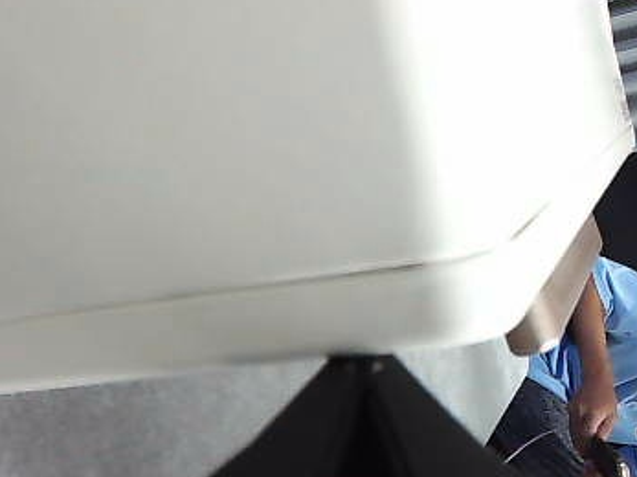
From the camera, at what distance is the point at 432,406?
0.105 metres

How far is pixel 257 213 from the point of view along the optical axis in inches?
4.66

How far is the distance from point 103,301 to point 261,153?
0.035 meters

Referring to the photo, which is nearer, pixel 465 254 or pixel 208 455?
pixel 465 254

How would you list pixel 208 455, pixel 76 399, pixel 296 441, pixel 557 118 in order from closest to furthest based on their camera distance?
1. pixel 296 441
2. pixel 557 118
3. pixel 76 399
4. pixel 208 455

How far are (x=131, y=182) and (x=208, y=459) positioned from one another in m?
0.301

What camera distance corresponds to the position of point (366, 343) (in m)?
0.118

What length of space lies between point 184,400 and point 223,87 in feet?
0.978

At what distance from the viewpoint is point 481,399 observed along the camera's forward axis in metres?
0.814

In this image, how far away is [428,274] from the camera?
4.43 inches

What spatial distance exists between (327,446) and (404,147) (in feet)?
0.130

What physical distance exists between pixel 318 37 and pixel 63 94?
0.134 ft

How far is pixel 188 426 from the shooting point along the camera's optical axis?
394 mm

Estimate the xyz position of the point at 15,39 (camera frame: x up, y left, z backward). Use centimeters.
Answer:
(3.0, 4.5, -12.6)

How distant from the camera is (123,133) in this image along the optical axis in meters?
0.123

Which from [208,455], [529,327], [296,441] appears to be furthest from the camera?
[208,455]

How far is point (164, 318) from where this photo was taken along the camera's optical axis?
0.128 m

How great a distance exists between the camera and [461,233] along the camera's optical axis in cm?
11.3

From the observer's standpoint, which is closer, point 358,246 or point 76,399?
point 358,246

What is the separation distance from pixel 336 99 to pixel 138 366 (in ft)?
0.173

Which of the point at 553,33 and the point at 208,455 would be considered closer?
the point at 553,33

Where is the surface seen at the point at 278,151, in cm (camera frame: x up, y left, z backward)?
(1.2, 0.6, -11.5)

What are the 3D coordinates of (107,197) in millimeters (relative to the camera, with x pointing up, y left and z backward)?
(6, 31, -126)
